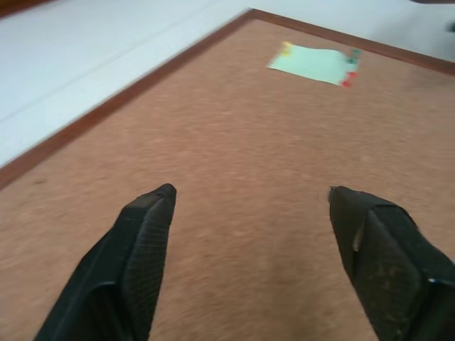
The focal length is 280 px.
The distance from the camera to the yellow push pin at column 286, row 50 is 28.7 cm.
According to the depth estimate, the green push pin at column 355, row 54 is 27.8 cm from the camera.
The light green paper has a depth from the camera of 26.7 cm.
